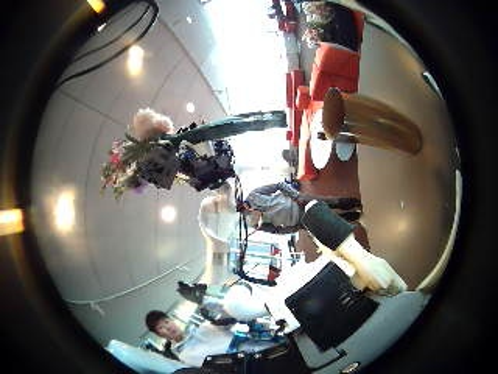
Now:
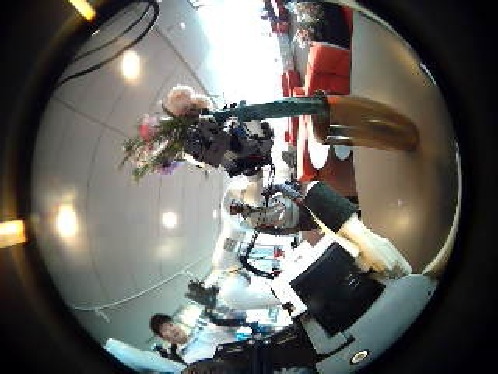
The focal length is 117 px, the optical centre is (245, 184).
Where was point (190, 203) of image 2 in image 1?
[189, 198]
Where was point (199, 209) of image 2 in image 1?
[198, 204]
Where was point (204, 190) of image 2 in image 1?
hidden
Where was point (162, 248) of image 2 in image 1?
[160, 242]
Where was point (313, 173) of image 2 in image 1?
[314, 173]
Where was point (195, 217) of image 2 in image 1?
[193, 212]
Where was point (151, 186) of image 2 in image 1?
hidden
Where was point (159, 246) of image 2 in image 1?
[157, 241]
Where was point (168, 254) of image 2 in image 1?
[166, 249]
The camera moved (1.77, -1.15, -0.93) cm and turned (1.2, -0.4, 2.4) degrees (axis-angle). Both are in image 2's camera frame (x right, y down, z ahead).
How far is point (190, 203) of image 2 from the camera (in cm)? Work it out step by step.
Match in image 1: (189, 198)
Lens distortion: small
With the camera's turn undone = (189, 198) rotated by (-1.2, 0.4, -2.4) degrees = (191, 203)
Parallax in x = 191 - 190 = 1 px, too small to triangulate
Estimated depth: about 232.8 cm
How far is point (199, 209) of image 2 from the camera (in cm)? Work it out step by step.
Match in image 1: (198, 204)
Lens distortion: small
With the camera's turn undone = (198, 204) rotated by (-1.2, 0.4, -2.4) degrees = (200, 208)
Parallax in x = 200 - 199 = 1 px, too small to triangulate
Estimated depth: about 265.5 cm
